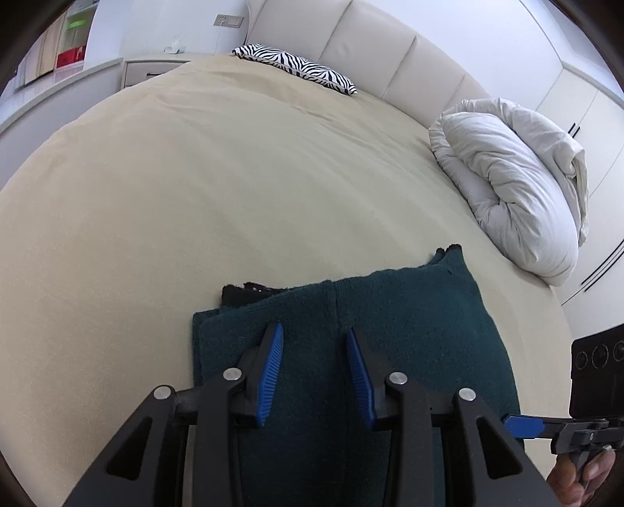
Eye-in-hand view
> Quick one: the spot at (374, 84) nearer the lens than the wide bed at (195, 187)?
no
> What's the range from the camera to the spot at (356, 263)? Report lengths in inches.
Around 7.4 inches.
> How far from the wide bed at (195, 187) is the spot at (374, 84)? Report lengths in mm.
Straight line: 1470 millimeters.
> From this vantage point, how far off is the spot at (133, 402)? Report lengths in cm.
That's 7.3 centimeters.
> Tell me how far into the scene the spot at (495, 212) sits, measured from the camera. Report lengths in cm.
The depth is 44.8 centimeters.
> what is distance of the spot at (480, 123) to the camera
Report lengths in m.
Maybe 0.441 meters.
